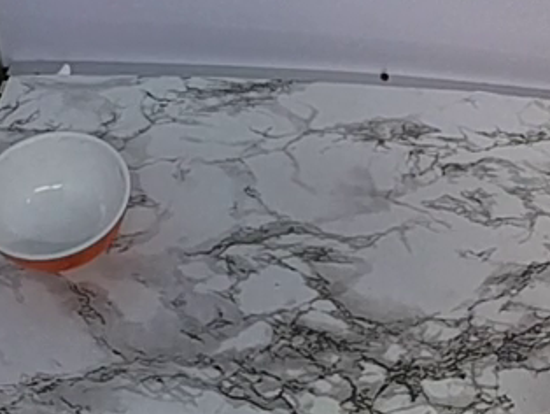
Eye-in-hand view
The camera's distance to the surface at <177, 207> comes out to 47.4 centimetres.
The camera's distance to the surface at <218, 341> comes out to 40.3 centimetres.
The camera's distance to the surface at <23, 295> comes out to 41.1 centimetres.
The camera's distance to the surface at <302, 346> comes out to 40.4 centimetres.
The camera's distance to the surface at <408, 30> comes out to 58.5 centimetres.
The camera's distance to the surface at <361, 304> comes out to 42.9 centimetres.
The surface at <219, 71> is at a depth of 58.9 centimetres.
